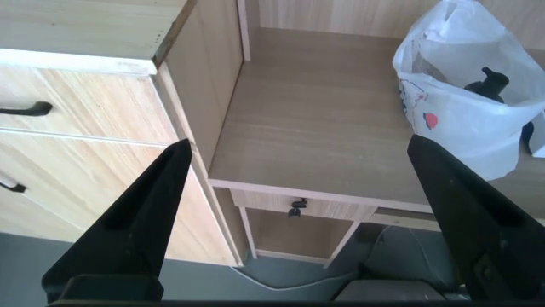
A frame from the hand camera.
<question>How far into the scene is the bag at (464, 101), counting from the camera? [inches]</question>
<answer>about 16.0 inches</answer>
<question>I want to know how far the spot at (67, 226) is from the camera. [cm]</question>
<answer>about 82.5 centimeters</answer>
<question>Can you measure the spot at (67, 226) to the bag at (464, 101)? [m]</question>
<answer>about 1.003 meters</answer>
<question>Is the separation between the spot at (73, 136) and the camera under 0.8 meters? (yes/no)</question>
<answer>yes</answer>
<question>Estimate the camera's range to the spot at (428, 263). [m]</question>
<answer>about 1.079 meters</answer>
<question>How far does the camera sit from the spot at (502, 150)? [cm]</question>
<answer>about 45.0 centimeters</answer>
